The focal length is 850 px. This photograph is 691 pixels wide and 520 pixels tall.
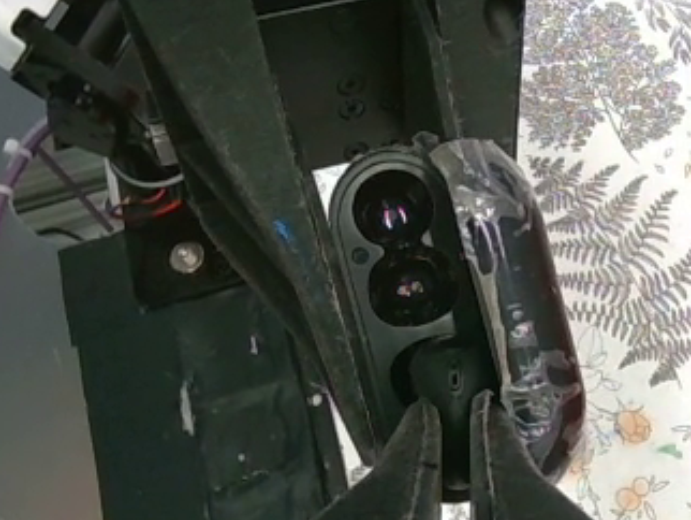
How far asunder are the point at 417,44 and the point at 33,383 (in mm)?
409

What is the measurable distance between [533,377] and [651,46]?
0.443 metres

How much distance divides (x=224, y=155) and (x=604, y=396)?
341 millimetres

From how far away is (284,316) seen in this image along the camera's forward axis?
0.602 feet

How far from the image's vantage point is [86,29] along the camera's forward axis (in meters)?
0.417

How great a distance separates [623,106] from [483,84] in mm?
384

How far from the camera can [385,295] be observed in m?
0.160

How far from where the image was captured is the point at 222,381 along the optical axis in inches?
19.17

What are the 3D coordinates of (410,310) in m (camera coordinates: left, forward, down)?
(-0.013, 0.159, 0.010)

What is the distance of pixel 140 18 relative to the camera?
14.3cm

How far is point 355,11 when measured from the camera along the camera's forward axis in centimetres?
17.7

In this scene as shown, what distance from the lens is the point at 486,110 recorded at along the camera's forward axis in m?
0.157

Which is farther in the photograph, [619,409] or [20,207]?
[20,207]

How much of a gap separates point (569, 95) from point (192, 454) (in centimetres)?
30.8

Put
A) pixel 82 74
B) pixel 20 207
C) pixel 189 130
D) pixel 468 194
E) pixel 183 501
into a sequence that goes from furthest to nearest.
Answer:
1. pixel 20 207
2. pixel 183 501
3. pixel 82 74
4. pixel 189 130
5. pixel 468 194

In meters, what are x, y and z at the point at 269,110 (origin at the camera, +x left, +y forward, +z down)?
(0.013, 0.152, -0.026)

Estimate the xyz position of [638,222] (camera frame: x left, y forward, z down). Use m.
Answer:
(-0.170, 0.475, -0.022)

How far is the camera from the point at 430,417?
13.3 centimetres

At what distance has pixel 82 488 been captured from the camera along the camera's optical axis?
0.476 metres

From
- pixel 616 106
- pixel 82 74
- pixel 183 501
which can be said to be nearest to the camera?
pixel 82 74

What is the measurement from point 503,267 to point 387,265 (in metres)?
0.027

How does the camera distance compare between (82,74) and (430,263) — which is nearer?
(430,263)
